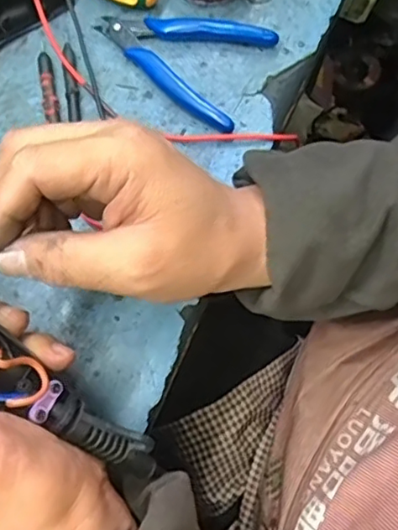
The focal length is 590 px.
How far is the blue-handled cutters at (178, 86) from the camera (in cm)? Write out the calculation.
Endpoints: (100, 32), (277, 33)
Actual size: about 11.9 cm
Apparent size = sqrt((277 - 100)^2 + (33 - 32)^2) = 177 px
Distance from the camera = focal length * actual size / apparent size = 590 * 11.9 / 177 = 39.7 cm
